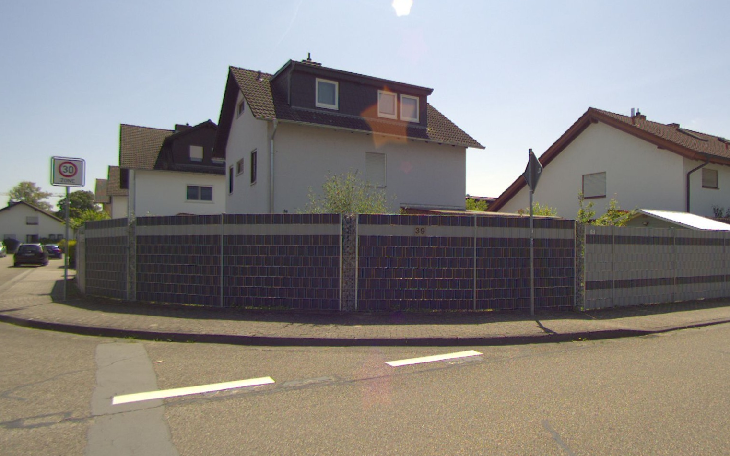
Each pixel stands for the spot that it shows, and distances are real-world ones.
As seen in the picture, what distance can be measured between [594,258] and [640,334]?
9.60ft

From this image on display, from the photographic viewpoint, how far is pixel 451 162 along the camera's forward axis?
69.1 feet

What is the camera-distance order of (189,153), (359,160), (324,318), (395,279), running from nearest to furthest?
(324,318)
(395,279)
(359,160)
(189,153)

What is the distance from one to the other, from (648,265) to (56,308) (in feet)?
43.5

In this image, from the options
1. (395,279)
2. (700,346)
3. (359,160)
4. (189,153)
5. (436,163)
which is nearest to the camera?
(700,346)

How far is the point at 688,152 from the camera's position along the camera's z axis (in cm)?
1949

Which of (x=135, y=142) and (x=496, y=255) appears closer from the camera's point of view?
(x=496, y=255)

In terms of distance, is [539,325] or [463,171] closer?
[539,325]

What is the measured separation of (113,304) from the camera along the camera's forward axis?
1015cm

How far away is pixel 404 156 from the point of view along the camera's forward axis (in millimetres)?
19949

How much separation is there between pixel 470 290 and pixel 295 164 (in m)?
10.3

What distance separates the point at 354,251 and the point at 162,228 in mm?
4360

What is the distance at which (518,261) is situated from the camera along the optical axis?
959 centimetres

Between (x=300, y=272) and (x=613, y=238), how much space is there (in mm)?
7215

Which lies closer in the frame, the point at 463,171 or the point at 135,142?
the point at 463,171

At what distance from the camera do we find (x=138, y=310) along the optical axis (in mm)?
9203

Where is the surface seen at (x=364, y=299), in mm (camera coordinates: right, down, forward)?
(4, 1344, 9168)

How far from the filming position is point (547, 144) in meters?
26.4

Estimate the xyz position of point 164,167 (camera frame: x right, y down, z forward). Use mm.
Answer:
(-14019, -4079, 34500)

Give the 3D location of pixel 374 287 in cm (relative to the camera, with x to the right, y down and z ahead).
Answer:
(19, 112, 920)

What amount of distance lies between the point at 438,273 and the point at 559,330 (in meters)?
2.58

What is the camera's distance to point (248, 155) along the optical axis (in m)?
19.6

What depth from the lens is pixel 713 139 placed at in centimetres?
2629
